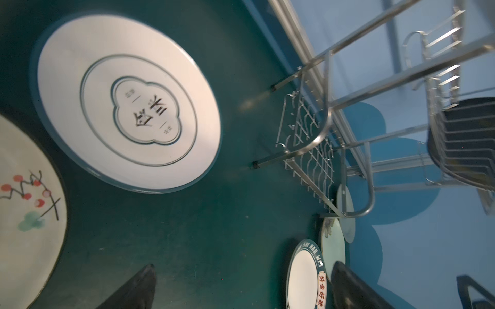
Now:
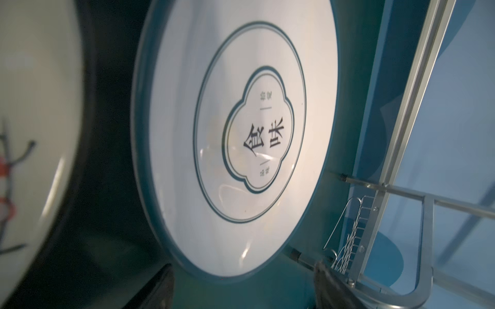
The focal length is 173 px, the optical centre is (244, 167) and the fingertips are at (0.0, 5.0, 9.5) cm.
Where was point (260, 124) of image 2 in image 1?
[139, 109]
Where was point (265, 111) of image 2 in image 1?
[137, 100]
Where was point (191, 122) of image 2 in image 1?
[94, 134]
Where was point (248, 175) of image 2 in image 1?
[155, 138]
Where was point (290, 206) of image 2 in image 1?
[207, 138]
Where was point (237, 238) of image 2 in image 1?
[175, 170]
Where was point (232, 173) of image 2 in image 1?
[142, 143]
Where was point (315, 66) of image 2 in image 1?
[155, 49]
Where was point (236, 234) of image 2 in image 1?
[174, 169]
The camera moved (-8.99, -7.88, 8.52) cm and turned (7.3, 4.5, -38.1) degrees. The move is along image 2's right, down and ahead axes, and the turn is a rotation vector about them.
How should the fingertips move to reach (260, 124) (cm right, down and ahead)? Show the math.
Match in image 1: (139, 109)
Lens distortion: small
Without the rotation = (139, 109) rotated by (-7.3, -4.5, 38.1) degrees = (179, 74)
Disparity in x = 179 - 260 = -81 px
Pixels from centre = 179 - 244 = -65 px
Depth = (focal length * move right - pixels from centre * move ahead) / disparity = (173 * (-8.99) - (-65) * 8.52) / (-81) = (-1555.27 - (-553.8)) / (-81) = -1001.47 / (-81) = 12.4 cm
Right of the camera ≈ 1.2 cm
Down from the camera ≈ -2.9 cm
From the fingertips = (right, down, depth) - fingertips = (1.2, -2.9, 12.4) - (0.0, 5.0, 9.5) = (1.2, -7.9, 2.9) cm
If I closed now, would that point be between the fingertips? no
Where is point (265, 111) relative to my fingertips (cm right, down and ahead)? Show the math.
Match in image 1: (137, 100)
Lens distortion: small
Without the rotation = (137, 100) rotated by (-7.3, -4.5, 38.1) degrees = (183, 67)
Disparity in x = 183 - 265 = -82 px
Pixels from centre = 183 - 244 = -61 px
Depth = (focal length * move right - pixels from centre * move ahead) / disparity = (173 * (-8.99) - (-61) * 8.52) / (-82) = (-1555.27 - (-519.72)) / (-82) = -1035.55 / (-82) = 12.6 cm
Right of the camera ≈ 1.6 cm
Down from the camera ≈ -3.8 cm
From the fingertips = (right, down, depth) - fingertips = (1.6, -3.8, 12.6) - (0.0, 5.0, 9.5) = (1.6, -8.8, 3.1) cm
If I closed now, would that point be between the fingertips? no
